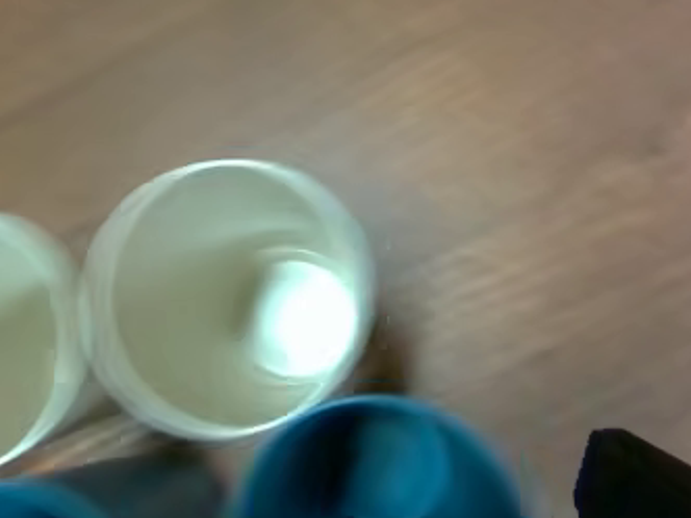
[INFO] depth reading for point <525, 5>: 39.0 centimetres
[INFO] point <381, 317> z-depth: 37.6 centimetres
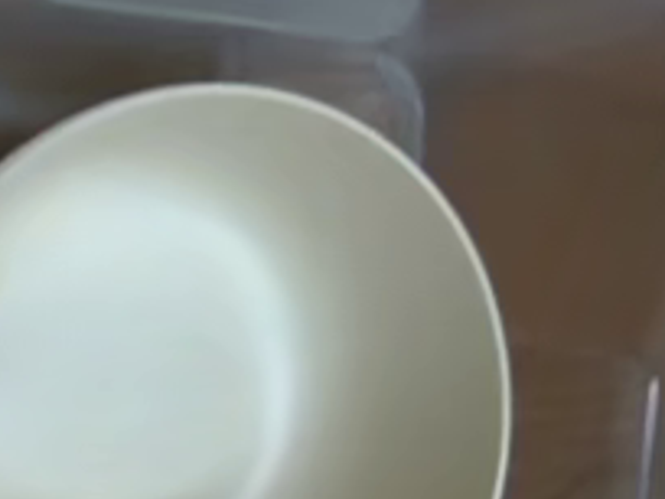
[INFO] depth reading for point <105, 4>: 20.8 centimetres
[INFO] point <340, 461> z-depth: 30.8 centimetres
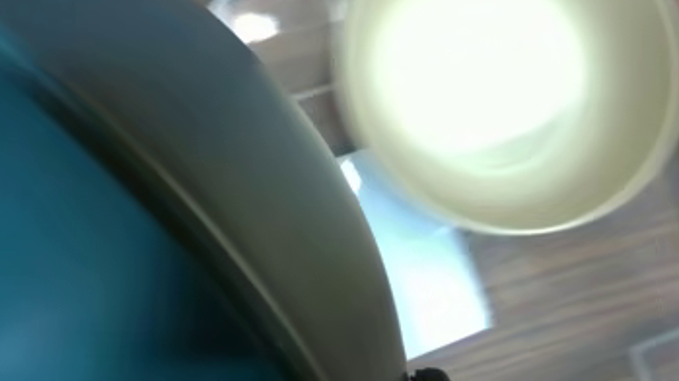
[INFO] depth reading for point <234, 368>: 12.7 centimetres
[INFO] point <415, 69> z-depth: 36.6 centimetres
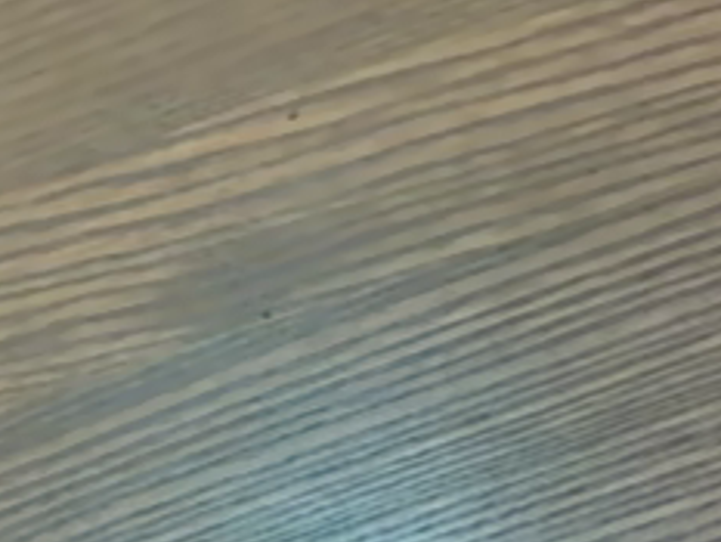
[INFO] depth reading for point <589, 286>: 24.4 centimetres
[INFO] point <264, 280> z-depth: 25.4 centimetres
